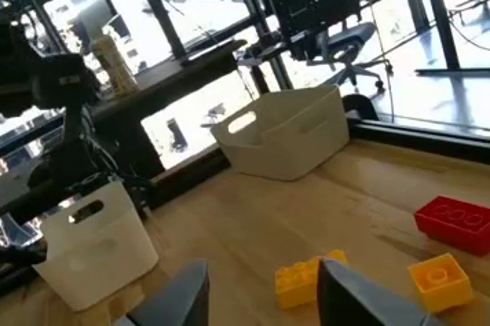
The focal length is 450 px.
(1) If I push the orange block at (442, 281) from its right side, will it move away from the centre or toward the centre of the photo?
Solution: toward the centre
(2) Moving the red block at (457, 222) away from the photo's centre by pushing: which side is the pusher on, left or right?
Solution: left
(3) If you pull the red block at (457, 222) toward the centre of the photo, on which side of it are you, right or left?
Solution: left
